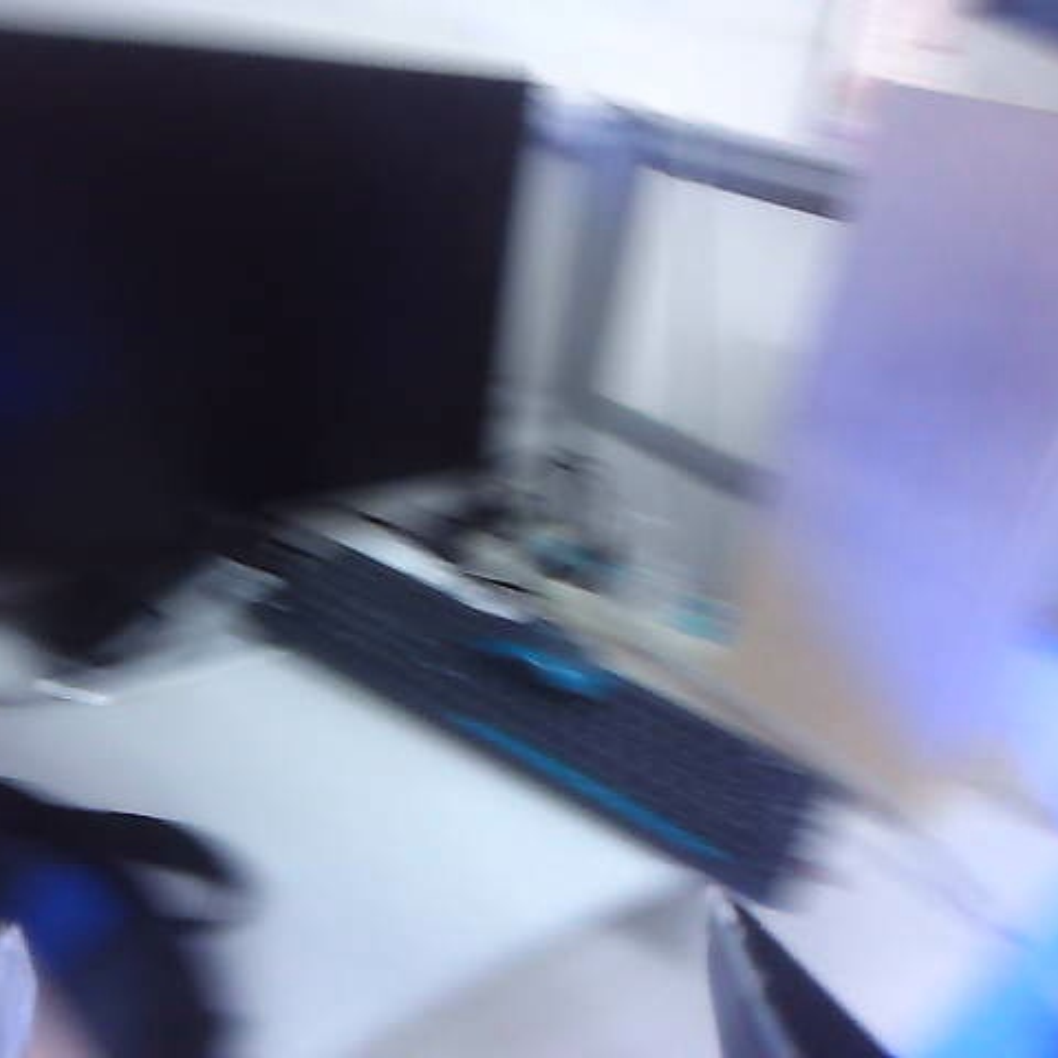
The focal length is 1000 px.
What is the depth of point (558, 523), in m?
1.013
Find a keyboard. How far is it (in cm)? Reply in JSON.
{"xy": [708, 794], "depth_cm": 65.3}
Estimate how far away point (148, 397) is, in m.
0.656
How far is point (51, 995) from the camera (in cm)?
43.7
